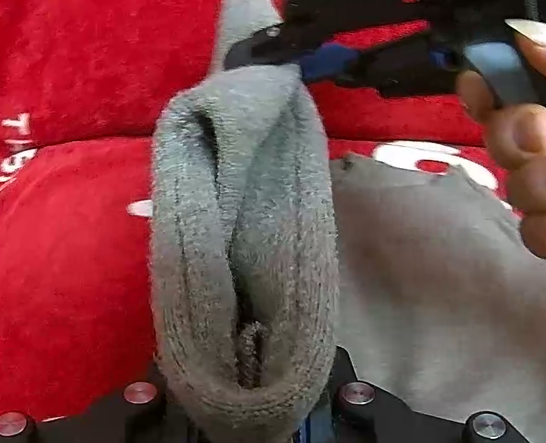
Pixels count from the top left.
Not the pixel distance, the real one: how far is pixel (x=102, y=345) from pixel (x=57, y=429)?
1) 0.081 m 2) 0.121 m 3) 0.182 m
3
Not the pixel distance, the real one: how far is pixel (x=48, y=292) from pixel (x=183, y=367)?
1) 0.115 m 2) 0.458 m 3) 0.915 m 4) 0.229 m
4
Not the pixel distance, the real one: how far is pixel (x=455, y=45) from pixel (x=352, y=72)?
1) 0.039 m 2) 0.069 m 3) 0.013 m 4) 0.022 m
2
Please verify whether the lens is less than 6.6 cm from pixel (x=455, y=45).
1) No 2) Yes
1
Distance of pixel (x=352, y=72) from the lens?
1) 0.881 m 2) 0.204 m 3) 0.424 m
2
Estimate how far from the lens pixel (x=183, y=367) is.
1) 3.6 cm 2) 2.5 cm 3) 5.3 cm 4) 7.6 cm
4
